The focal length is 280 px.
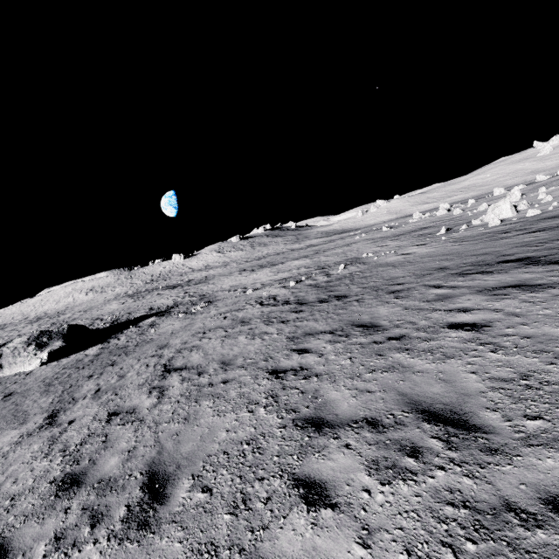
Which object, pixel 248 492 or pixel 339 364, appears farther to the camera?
pixel 339 364

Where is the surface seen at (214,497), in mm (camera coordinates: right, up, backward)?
(-813, -2723, -3492)

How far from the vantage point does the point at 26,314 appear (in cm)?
6550

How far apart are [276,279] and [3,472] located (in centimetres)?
1947

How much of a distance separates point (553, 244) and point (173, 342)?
1560 centimetres

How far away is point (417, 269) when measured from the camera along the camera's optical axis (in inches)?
495

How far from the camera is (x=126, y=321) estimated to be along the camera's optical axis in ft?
80.3

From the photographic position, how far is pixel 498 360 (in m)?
4.56

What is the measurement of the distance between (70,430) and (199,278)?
145 feet

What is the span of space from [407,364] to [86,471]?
5.98 meters

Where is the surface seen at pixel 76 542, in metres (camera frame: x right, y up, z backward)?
(-2.48, -3.22, -3.42)

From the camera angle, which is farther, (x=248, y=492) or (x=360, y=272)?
(x=360, y=272)

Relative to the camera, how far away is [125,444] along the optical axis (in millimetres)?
5301

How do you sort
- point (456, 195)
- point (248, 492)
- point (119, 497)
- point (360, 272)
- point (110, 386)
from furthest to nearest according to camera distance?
point (456, 195), point (360, 272), point (110, 386), point (119, 497), point (248, 492)

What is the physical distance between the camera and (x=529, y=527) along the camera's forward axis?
7.55 feet

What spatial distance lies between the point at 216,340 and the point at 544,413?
929cm

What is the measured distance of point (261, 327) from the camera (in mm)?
10664

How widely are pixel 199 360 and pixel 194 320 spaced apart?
27.6ft

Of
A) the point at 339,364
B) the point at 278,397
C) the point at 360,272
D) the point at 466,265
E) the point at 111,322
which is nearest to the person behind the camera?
the point at 278,397

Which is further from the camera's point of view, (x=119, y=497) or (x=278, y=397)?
(x=278, y=397)

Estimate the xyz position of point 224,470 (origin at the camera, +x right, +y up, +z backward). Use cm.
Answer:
(-76, -266, -389)

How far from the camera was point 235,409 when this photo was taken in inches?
212

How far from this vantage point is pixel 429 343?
5742 millimetres
